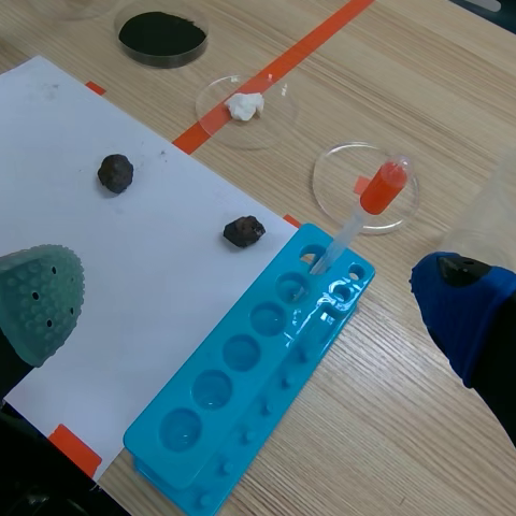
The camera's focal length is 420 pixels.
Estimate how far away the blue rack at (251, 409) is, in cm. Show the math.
Actual span: about 14.4 cm
Edges: (158, 490), (324, 253)
Apparent span = sqrt((324 - 158)^2 + (490 - 253)^2) = 289 px
Distance from the camera = focal length * actual span / apparent span = 420 * 14.4 / 289 = 20.9 cm
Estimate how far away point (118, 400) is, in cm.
26.0
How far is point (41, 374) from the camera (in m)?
0.26
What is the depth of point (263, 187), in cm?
34.6
